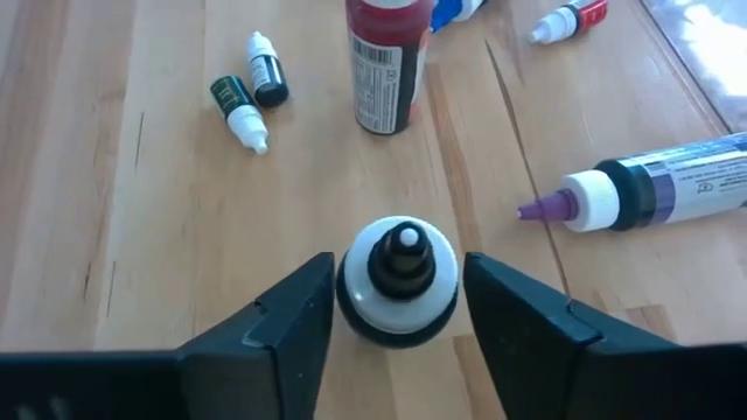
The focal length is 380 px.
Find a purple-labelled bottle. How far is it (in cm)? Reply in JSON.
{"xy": [681, 182], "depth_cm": 16.3}
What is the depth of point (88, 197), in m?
0.201
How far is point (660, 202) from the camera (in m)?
0.164
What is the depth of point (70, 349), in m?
0.171
